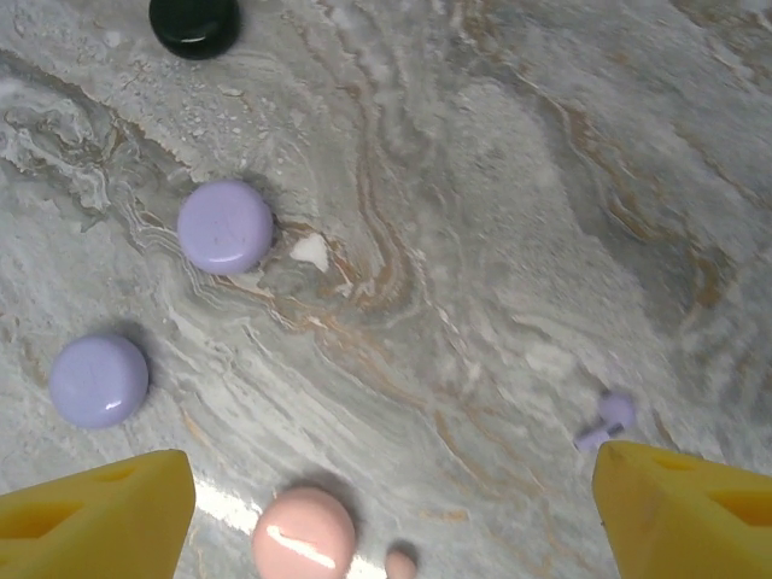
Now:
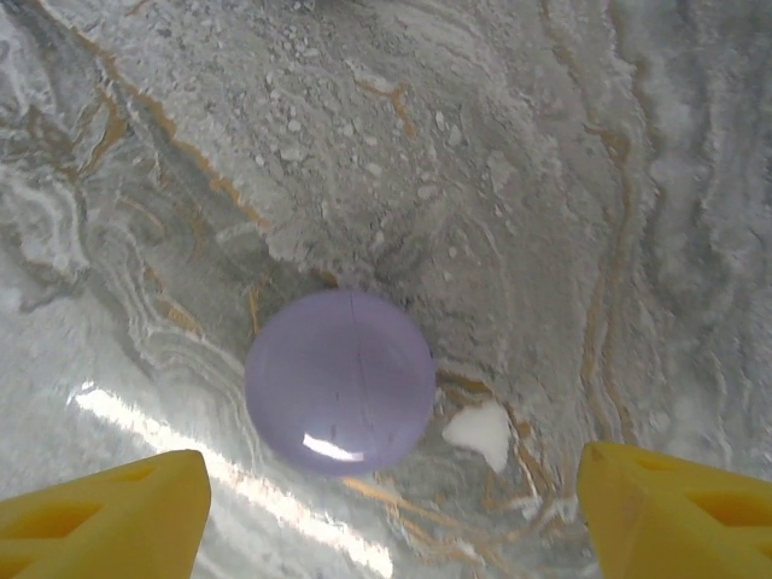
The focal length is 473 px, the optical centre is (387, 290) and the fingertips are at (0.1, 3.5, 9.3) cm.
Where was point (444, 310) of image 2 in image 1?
[280, 190]
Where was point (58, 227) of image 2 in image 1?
[96, 189]
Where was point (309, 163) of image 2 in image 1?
[206, 134]
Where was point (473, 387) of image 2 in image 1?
[302, 227]
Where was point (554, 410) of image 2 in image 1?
[348, 231]
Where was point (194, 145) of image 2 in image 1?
[154, 138]
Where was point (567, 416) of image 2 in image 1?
[356, 233]
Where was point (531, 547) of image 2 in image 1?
[352, 314]
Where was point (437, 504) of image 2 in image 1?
[294, 297]
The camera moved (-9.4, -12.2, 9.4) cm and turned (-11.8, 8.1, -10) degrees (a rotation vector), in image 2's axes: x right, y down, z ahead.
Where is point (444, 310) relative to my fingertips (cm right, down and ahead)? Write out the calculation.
Same point in image 1: (280, 190)
Lens distortion: small
Without the rotation = (280, 190) rotated by (11.8, -8.1, 10) degrees = (227, 49)
Parallax in y = 49 − 310 = -261 px
Pixels from centre = 49 − 290 = -241 px
Depth = (focal length × move down − pixels from centre × move ahead) / parallax = (473 × (-12.2) − (-241) × 9.4) / (-261) = (-5770.6 − (-2265.4)) / (-261) = -3505.2 / (-261) = 13.4 cm
Right of the camera = (x − centre x) × depth / focal length = (444 − 387) × 13.4 / 473 = 1.6 cm
Down from the camera = (y − centre y) × depth / focal length = (310 − 290) × 13.4 / 473 = 0.6 cm
Offset = (right, down, depth) − fingertips = (1.6, 0.6, 13.4) − (0.1, 3.5, 9.3) = (1.5, -2.9, 4.1) cm
Between the fingers? no
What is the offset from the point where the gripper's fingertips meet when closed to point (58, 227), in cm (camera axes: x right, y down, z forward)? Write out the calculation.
Same point in image 1: (96, 189)
Lens distortion: small
Without the rotation = (96, 189) rotated by (11.8, -8.1, 10) degrees = (-1, -4)
Parallax in y = -4 − 227 = -231 px
Pixels from centre = -4 − 290 = -294 px
Depth = (focal length × move down − pixels from centre × move ahead) / parallax = (473 × (-12.2) − (-294) × 9.4) / (-231) = (-5770.6 − (-2763.6)) / (-231) = -3007 / (-231) = 13.0 cm
Right of the camera ≈ -9.2 cm
Down from the camera ≈ -1.7 cm
Offset = (right, down, depth) − fingertips = (-9.2, -1.7, 13.0) − (0.1, 3.5, 9.3) = (-9.3, -5.2, 3.7) cm
Between the fingers? no
